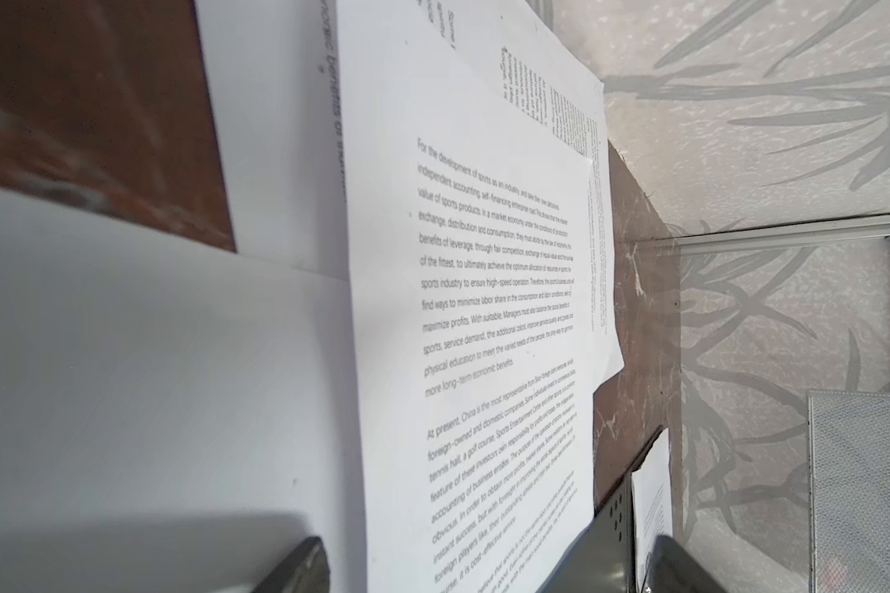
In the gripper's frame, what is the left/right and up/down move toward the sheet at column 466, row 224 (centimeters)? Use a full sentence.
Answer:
The end effector points straight at the sheet at column 466, row 224 after shifting 0.5cm to the left and 5.2cm up.
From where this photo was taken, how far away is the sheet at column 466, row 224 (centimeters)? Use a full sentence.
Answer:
Measured from the camera, the sheet at column 466, row 224 is 14.9cm away.
